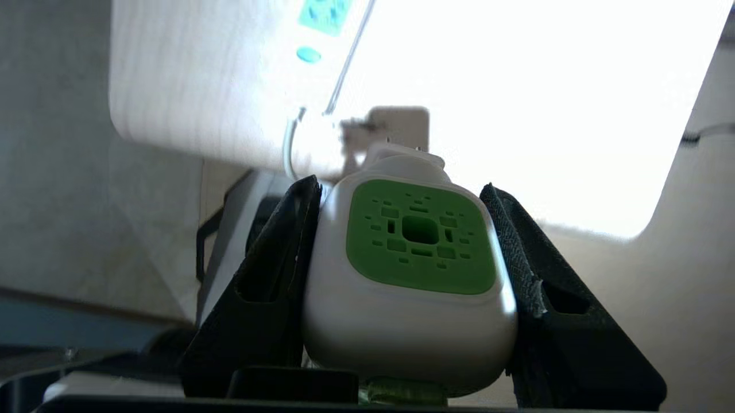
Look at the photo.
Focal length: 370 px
Looking at this photo, what's the depth of the spot at [12, 248]? (Unit: metres)
Answer: The spot at [12, 248] is at a depth of 1.251 m.
The spot at [499, 34] is how far from the camera? (Unit: metres)
Answer: The spot at [499, 34] has a depth from the camera of 0.309 m.
Camera-to-spot at [527, 152] range? (Unit: metres)
Answer: The spot at [527, 152] is at a depth of 0.317 m.
In this picture, how far from the camera is the spot at [318, 63]? (Unit: metres)
Answer: Measured from the camera, the spot at [318, 63] is 0.328 m away.
Looking at this photo, what's the depth of the spot at [272, 121]? (Unit: metres)
Answer: The spot at [272, 121] is at a depth of 0.346 m.
The spot at [499, 34] to the spot at [12, 248], how far? (Unit: metres)
Answer: The direct distance between the spot at [499, 34] and the spot at [12, 248] works out to 1.656 m.
Tell me the distance between the camera and the spot at [416, 131]. (Unit: metres)
Answer: From the viewpoint of this photo, the spot at [416, 131] is 0.331 m away.
Range to the spot at [557, 211]? (Unit: metres)
Answer: The depth of the spot at [557, 211] is 0.320 m.
